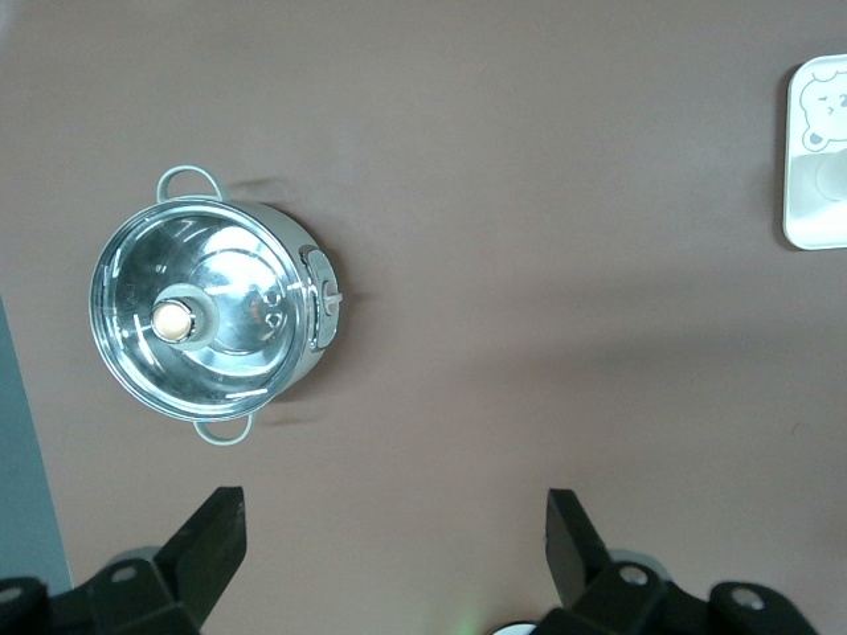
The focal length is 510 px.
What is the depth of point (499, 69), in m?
0.619
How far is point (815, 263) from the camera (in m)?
0.635
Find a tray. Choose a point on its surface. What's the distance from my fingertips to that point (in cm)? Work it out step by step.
Where the fingertips would meet: at (395, 517), depth ≈ 16.4 cm
Tray: at (814, 159), depth ≈ 61.4 cm
Ahead = object depth − fingertip depth = 61.4 − 16.4 = 45.0 cm
Right of the fingertips ≈ 47.7 cm
Down from the fingertips ≈ -26.0 cm
Straight-line distance = √(ahead² + right² + down²) = √(45.0² + 47.7² + (-26.0)²) = 70.5 cm
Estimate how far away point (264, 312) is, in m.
0.586
